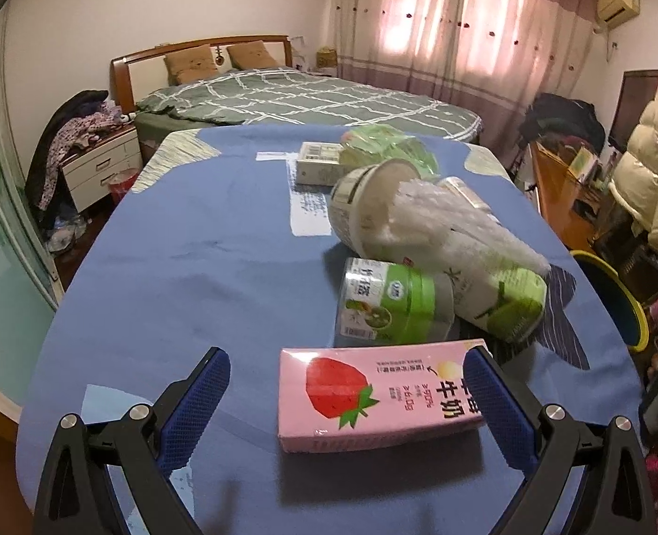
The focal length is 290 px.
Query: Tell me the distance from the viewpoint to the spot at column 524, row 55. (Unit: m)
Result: 1.744 meters.
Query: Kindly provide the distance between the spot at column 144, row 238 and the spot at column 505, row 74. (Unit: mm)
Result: 3224 millimeters.
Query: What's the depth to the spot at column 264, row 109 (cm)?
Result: 131.3 centimeters.
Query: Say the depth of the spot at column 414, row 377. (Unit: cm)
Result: 13.5 centimeters.
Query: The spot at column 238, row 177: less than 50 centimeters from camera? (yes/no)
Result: Yes.
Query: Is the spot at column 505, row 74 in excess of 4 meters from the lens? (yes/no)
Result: No.
